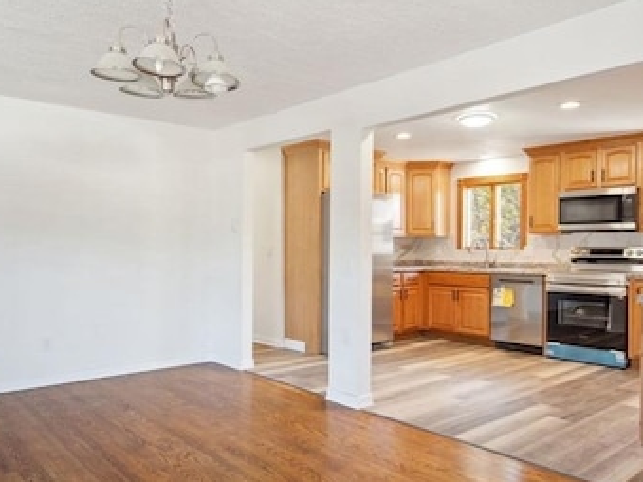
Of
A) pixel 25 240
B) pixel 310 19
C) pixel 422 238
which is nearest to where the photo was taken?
pixel 310 19

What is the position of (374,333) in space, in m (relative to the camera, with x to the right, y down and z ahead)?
(0.62, 1.09, 6.19)

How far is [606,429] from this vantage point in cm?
352

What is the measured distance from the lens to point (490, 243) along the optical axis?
23.9ft

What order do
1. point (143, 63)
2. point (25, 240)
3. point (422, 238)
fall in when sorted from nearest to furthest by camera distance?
point (143, 63) → point (25, 240) → point (422, 238)

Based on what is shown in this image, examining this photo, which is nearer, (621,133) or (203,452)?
(203,452)

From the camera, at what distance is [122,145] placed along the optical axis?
197 inches

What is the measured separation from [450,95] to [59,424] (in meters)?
3.42

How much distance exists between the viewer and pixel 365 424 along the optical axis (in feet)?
11.9

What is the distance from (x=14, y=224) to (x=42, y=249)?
30 cm

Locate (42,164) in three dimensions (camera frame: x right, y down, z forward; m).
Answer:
(-2.43, -0.66, 4.54)

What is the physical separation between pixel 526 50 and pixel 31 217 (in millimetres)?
4016

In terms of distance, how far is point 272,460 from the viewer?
2.97 m

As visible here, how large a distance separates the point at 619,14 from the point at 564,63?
12.5 inches

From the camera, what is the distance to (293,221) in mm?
6372

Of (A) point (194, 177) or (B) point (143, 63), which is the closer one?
(B) point (143, 63)

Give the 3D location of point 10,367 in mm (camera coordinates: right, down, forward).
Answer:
(-2634, 1070, 4341)

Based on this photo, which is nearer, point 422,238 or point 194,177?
point 194,177

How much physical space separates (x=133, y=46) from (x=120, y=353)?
9.68ft

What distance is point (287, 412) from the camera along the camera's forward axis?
3840 mm

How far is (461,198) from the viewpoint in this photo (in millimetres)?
7570

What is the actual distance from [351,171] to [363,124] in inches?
14.2

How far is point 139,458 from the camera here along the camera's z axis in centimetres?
296
